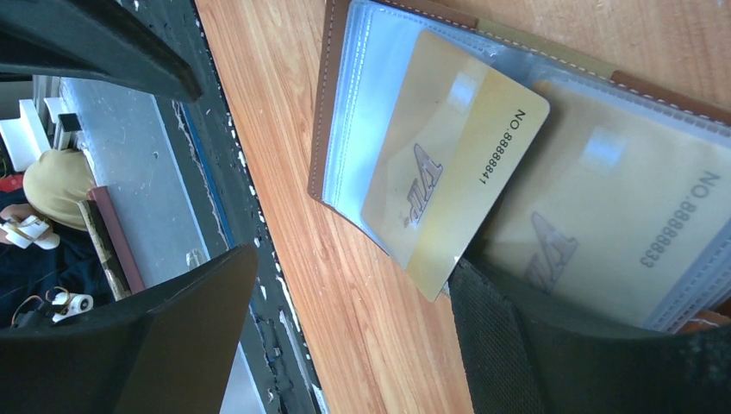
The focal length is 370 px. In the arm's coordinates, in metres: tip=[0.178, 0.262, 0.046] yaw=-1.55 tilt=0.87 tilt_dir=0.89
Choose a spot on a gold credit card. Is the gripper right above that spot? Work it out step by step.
Gold credit card: at (468, 116)
Going straight down, the gripper lands at: (372, 241)
Error right in the picture ≈ 0.041 m
Error up in the picture ≈ 0.056 m
Picture right, in the arm's axes = (cos(yaw), sin(yaw)) = (cos(-1.55), sin(-1.55)) = (0.021, -1.000)
Picture up, in the arm's axes = (-sin(yaw), cos(yaw)) = (1.000, 0.021)
Move = error right × picture right + error up × picture up = 0.041 × (0.021, -1.000) + 0.056 × (1.000, 0.021) = (0.057, -0.040) m
Target = tip + move = (0.178, 0.262) + (0.057, -0.040) = (0.235, 0.222) m
Distance to move = √(0.057² + (-0.040)²) = 0.070 m
Lined up (within 0.02 m)? 0.070 ≥ 0.02, so no
